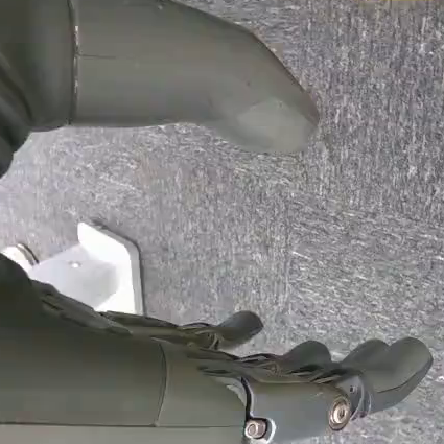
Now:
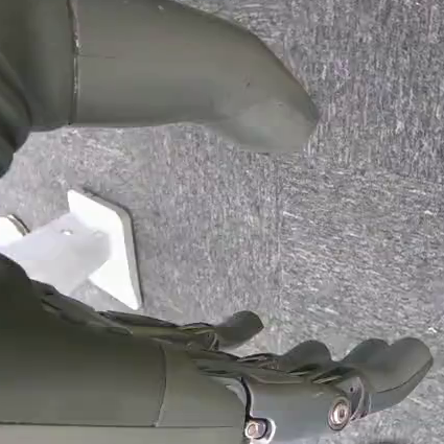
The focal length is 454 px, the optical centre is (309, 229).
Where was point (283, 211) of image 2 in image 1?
[292, 251]
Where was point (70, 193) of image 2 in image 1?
[80, 226]
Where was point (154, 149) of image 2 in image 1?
[165, 185]
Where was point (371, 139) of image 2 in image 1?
[383, 183]
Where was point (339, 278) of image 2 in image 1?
[347, 321]
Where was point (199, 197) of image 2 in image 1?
[208, 234]
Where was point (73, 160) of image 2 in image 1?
[85, 193]
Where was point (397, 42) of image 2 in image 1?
[411, 89]
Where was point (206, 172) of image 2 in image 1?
[216, 210]
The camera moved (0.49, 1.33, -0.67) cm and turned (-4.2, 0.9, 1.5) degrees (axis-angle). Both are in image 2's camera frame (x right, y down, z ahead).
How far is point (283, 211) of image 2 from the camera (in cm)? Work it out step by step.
Match in image 1: (292, 251)
Lens distortion: small
Without the rotation = (292, 251) rotated by (4.2, -0.9, -1.5) degrees = (285, 218)
Disparity in y = 218 − 211 = 7 px, too small to triangulate
Depth ≈ 87.2 cm
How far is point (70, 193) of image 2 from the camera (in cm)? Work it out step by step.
Match in image 1: (80, 226)
Lens distortion: small
Without the rotation = (80, 226) rotated by (4.2, -0.9, -1.5) degrees = (70, 199)
Disparity in y = 199 − 193 = 6 px, too small to triangulate
Depth ≈ 129.6 cm
